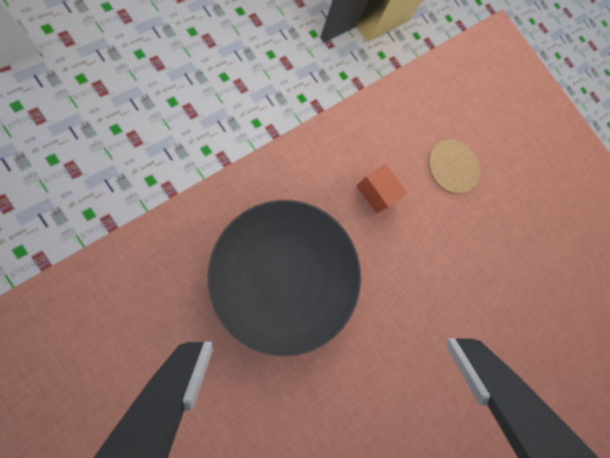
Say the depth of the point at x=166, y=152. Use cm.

136.0

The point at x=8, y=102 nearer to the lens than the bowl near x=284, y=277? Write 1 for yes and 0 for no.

0

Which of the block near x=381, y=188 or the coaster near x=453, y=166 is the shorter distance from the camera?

block

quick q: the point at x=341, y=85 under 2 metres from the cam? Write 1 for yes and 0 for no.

1

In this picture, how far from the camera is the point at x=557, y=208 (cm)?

54.4

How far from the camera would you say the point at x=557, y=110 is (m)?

0.585

